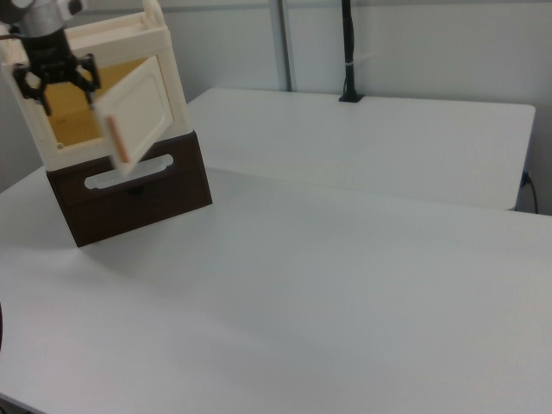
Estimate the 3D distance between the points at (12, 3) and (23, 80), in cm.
22.4
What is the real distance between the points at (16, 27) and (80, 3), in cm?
11.7
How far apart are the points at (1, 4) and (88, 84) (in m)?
0.259
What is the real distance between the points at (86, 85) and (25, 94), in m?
0.109
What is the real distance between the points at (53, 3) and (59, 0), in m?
0.022
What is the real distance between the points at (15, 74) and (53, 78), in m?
0.060
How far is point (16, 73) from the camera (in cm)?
92.5
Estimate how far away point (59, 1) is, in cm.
86.5
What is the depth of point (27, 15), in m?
0.831
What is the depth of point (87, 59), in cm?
94.7
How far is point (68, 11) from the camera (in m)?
0.888
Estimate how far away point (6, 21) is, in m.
0.755
